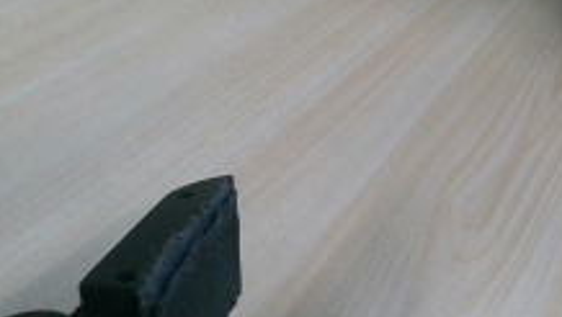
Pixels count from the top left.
What's the z-distance of the spot at pixel (94, 68) from the camera, in m?
Answer:
about 0.161 metres
So how far away from us is the spot at pixel (511, 266) in this picture, in m?
Answer:
about 0.169 metres
Which has the lower depth value, the spot at pixel (367, 114) or the spot at pixel (431, 315)?
Answer:
the spot at pixel (431, 315)
At what distance from the camera does the spot at pixel (328, 204) appear, in m?
Answer:
about 0.160 metres
Distance of the spot at pixel (50, 192) from camera < 0.2 metres? True or false?
Answer:
true
Estimate the true distance between the spot at pixel (50, 192) and the spot at pixel (328, 204). Give it in m.
Answer:
about 0.070 metres
Distance from camera to the spot at pixel (186, 99): does it exceed 0.07 metres? True or false?
Answer:
true
